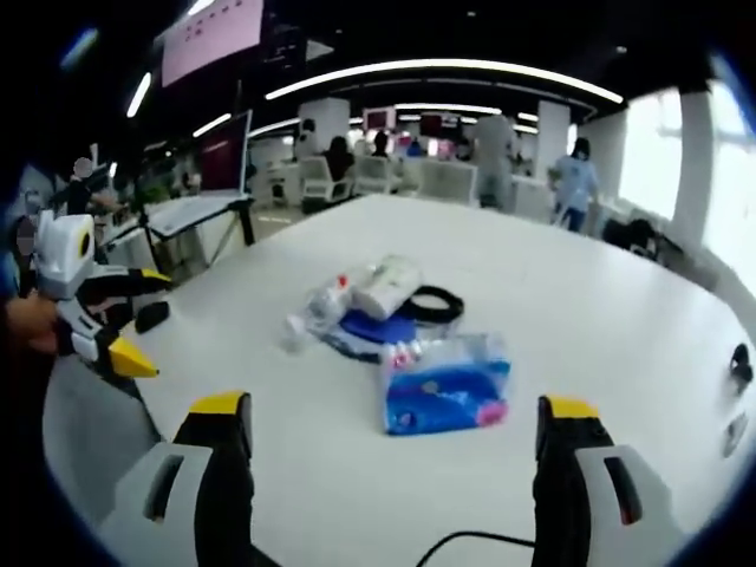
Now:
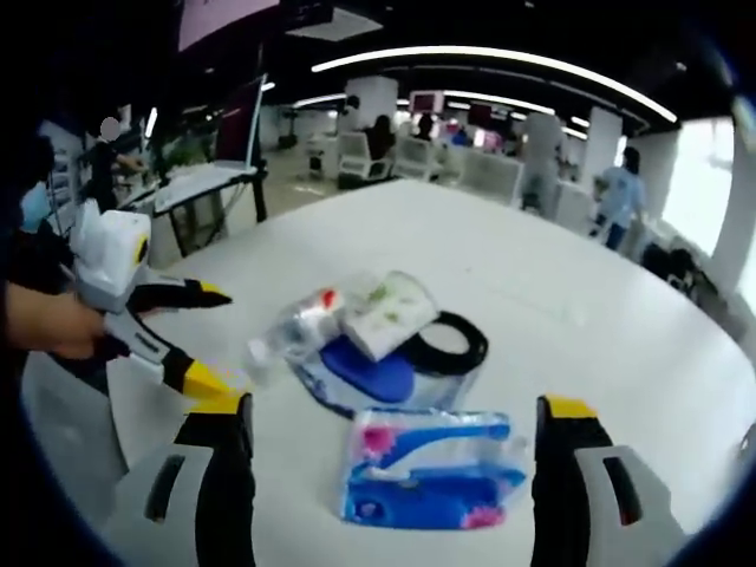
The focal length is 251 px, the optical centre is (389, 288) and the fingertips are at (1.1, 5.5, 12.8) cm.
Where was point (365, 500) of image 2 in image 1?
[401, 412]
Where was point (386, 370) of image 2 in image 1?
[393, 326]
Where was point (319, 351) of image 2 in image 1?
[338, 322]
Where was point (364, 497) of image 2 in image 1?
[400, 410]
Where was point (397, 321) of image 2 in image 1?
[397, 286]
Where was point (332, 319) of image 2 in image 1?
[347, 295]
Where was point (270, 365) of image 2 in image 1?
[300, 338]
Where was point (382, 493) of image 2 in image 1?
[413, 406]
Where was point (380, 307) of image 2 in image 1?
[384, 278]
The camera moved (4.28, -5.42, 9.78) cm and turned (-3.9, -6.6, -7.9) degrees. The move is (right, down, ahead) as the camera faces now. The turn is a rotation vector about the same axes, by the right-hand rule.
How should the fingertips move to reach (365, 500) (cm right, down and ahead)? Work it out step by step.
In image 1: (401, 412)
Lens distortion: too large to triangulate
Depth by eye ≈ 14.2 cm
Right of the camera ≈ -1.9 cm
Down from the camera ≈ 16.4 cm
Offset = (right, down, depth) − fingertips = (-1.9, 16.4, 14.2) − (1.1, 5.5, 12.8) = (-3.0, 10.9, 1.4) cm
Between the fingers? no
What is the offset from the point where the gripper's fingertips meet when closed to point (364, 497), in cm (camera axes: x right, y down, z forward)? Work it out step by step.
In image 1: (400, 410)
Lens distortion: too large to triangulate
Depth by eye ≈ 14.3 cm
Right of the camera ≈ -2.0 cm
Down from the camera ≈ 16.2 cm
Offset = (right, down, depth) − fingertips = (-2.0, 16.2, 14.3) − (1.1, 5.5, 12.8) = (-3.1, 10.7, 1.5) cm
Between the fingers? no
